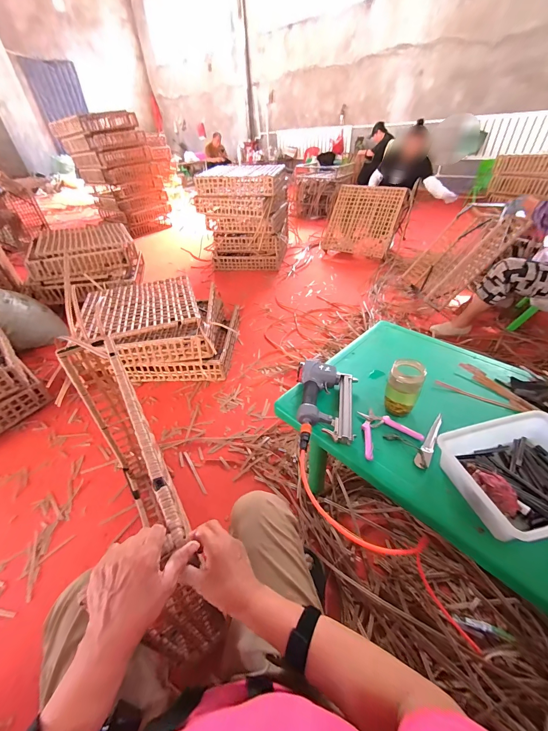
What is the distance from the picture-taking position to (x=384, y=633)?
0.776 m

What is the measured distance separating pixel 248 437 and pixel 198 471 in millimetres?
252

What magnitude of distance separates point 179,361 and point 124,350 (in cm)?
25.2

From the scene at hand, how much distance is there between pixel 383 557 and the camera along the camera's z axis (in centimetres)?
90.3

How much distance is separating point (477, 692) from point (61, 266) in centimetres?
261.4

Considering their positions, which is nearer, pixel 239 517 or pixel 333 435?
pixel 239 517

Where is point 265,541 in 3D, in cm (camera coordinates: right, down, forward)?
(-1.6, 31.4, 50.9)

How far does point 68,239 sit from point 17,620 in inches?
83.28

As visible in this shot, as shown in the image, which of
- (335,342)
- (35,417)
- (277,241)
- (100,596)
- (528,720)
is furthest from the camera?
(277,241)

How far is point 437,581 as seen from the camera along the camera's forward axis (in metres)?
0.877

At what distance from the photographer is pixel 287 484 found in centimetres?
108.9

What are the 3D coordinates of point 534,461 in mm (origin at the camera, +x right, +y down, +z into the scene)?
(555, 204, 610)

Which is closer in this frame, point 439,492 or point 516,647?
point 439,492

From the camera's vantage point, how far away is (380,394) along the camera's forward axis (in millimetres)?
794

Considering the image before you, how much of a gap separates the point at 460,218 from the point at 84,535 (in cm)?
291.9

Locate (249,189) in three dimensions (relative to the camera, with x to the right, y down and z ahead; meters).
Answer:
(-0.195, -1.398, 2.268)

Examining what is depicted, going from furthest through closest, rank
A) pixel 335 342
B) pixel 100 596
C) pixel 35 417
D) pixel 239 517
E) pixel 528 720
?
1. pixel 335 342
2. pixel 35 417
3. pixel 528 720
4. pixel 239 517
5. pixel 100 596

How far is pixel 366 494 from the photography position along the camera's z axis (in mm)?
1070

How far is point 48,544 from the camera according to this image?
37.88 inches

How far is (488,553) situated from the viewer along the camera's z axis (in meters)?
0.518

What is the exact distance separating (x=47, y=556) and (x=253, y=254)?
2.530 metres

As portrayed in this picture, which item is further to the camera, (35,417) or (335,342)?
(335,342)

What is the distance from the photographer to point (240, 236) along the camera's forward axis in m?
2.645
